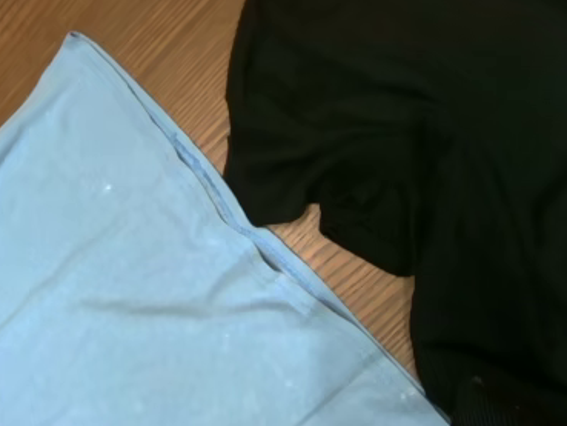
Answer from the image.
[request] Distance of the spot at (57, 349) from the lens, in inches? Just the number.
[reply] 15.9
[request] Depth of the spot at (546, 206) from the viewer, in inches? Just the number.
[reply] 14.3
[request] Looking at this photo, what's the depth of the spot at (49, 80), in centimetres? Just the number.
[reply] 42.5
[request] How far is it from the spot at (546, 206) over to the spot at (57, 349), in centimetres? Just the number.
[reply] 39.2
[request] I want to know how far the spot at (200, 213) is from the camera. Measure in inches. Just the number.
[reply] 15.8
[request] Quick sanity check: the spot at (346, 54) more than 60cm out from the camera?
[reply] no
